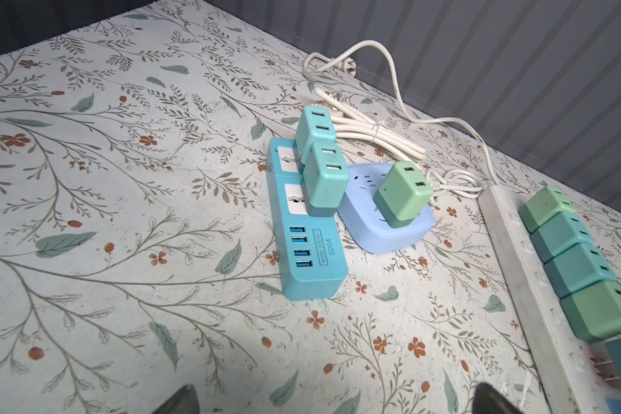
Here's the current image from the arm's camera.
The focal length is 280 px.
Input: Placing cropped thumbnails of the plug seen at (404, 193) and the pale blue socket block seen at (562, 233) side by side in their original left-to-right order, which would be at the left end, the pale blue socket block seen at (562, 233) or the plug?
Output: the plug
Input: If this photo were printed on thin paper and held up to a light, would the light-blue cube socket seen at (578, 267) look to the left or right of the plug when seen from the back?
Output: left
